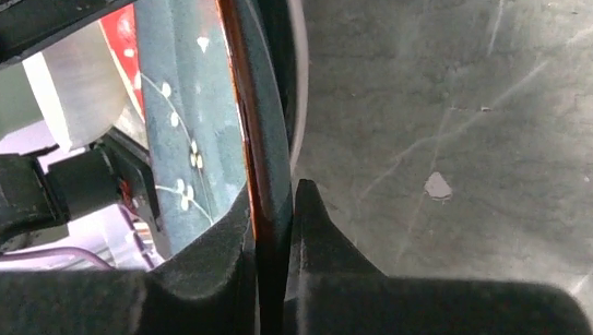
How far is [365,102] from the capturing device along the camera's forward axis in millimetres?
168

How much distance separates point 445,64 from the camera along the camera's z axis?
13.4cm

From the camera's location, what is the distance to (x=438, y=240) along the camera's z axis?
165 millimetres

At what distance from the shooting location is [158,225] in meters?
0.449

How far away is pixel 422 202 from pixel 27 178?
40.2 centimetres

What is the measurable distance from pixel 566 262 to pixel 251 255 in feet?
0.295

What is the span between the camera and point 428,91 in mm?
143

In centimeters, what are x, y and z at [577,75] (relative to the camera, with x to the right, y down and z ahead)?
(6.5, -2.1, 10.6)

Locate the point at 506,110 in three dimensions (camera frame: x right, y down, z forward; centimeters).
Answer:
(5.6, -1.5, 12.4)

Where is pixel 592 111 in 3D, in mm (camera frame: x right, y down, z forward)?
(68, -13, 107)

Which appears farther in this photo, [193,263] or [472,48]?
[472,48]

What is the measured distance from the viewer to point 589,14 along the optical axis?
0.324 ft

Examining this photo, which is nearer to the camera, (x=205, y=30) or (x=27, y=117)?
(x=205, y=30)

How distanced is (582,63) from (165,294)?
0.104 meters

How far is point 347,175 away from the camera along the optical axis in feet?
0.634

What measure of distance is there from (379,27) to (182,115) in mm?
127

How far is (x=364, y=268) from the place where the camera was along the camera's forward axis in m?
0.083

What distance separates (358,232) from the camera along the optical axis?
0.663 ft

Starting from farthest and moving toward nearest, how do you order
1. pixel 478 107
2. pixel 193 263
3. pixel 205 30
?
1. pixel 205 30
2. pixel 478 107
3. pixel 193 263

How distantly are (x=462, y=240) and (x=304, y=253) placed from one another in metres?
0.087

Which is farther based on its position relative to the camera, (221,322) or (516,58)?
(516,58)

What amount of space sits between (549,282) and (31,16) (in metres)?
0.237

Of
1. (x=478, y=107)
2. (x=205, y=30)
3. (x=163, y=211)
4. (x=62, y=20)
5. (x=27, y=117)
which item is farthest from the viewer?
(x=27, y=117)
